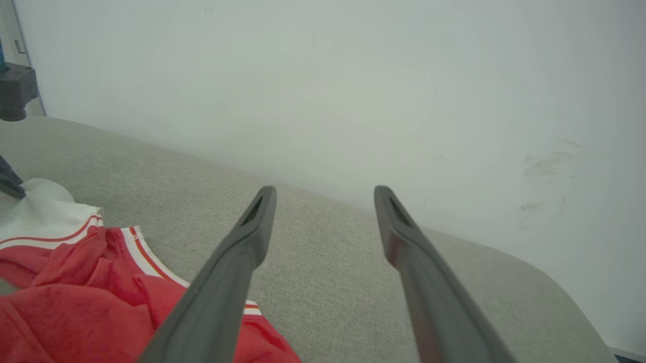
- Estimate the true distance between pixel x=213, y=57 and the pale wall near x=353, y=75. Reply in plain English.
- Straight line: 31.7 cm.
- Has the pale wall near x=353, y=75 got more than 94 cm of space between it and the camera? True or false?
- false
- So is pixel x=213, y=57 further from the camera than 24 cm, would you say? True or false?
- true
- Distance of pixel x=497, y=191 from the lens? Reply in plain English.
- I'd say 49.9 cm.
- Tell me the distance between pixel x=392, y=43 and pixel x=517, y=305. Reply in plain English.
- It comes to 44.5 cm.
- Along the viewing direction, how far away is pixel x=253, y=318? Reply in plain English.
- The camera is 19.0 cm from pixel x=253, y=318.
- Please report the distance between the lens and pixel x=392, y=43. Reply in plain English.
- The depth is 44.5 cm.
